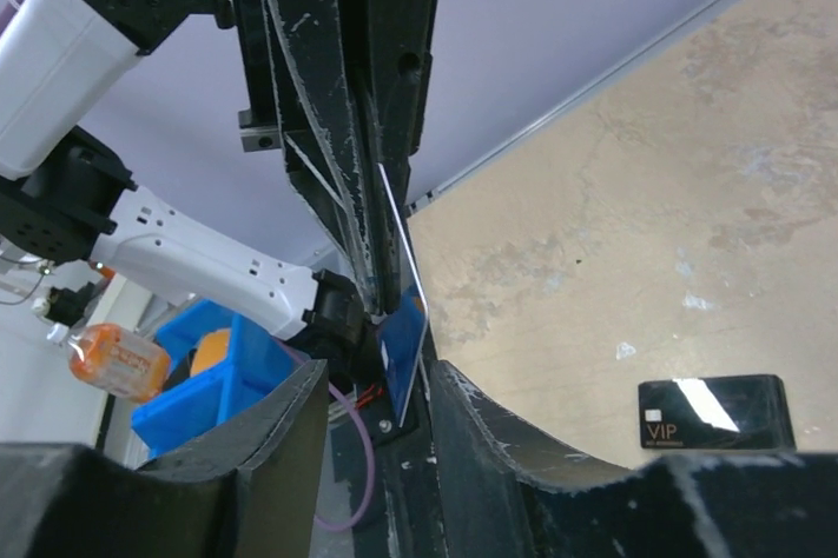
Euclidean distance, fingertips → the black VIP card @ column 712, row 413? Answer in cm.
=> 33.8 cm
